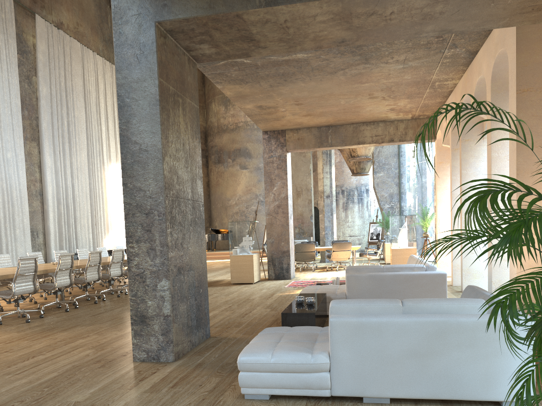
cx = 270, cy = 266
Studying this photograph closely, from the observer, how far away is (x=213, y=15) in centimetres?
429

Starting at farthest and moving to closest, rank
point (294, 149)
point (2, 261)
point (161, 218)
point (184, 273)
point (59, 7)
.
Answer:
point (59, 7) → point (294, 149) → point (2, 261) → point (184, 273) → point (161, 218)

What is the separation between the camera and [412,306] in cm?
331

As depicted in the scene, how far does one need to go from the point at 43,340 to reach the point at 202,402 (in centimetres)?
338

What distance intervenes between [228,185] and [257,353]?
2340cm

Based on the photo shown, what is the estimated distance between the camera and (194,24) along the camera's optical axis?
4443 millimetres

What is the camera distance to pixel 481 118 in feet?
27.3

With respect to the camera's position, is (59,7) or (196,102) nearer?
(196,102)

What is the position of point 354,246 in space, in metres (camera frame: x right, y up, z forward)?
(2.65, 0.61, 14.67)

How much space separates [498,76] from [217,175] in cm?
2132

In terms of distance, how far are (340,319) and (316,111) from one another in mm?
7873

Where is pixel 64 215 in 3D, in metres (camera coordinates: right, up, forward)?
(-7.26, 1.77, 16.34)

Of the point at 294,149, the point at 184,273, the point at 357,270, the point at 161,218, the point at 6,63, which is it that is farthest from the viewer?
the point at 6,63

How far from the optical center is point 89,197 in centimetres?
1788

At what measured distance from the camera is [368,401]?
332 cm

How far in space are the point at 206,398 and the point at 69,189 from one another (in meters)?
15.1

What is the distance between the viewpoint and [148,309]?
15.1 ft

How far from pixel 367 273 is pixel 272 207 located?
594 centimetres

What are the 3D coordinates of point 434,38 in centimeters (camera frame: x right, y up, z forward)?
(229, 317, 649)

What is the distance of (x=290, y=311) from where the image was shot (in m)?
5.14

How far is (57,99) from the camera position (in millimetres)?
16180

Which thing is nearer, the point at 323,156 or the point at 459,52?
the point at 459,52

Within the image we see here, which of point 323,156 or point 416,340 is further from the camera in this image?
point 323,156
